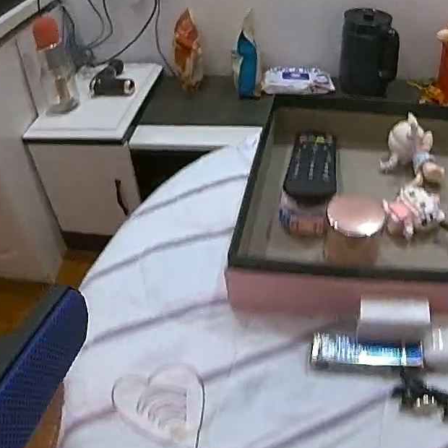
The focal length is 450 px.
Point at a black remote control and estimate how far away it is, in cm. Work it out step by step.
Location: (308, 183)
Opposite edges: (287, 168), (335, 168)
Span in pixels = 335 − 287 = 48 px
Physical span ≈ 4.4 cm
Depth = focal length × physical span ÷ span in pixels = 450 × 4.4 ÷ 48 = 41.3 cm
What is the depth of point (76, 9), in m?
1.226
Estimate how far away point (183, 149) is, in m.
1.056
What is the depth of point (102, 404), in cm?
25.7
